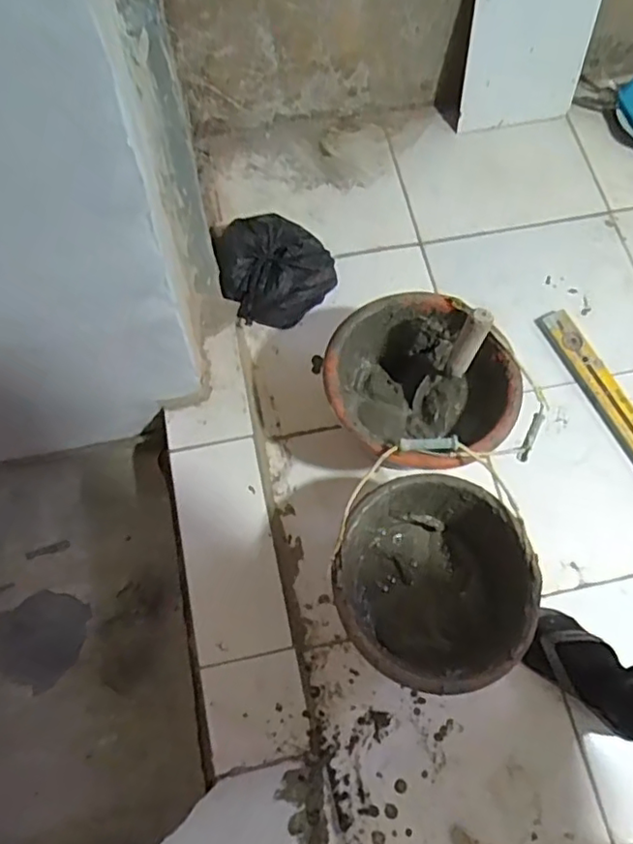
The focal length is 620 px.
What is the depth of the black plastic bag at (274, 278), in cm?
114.8
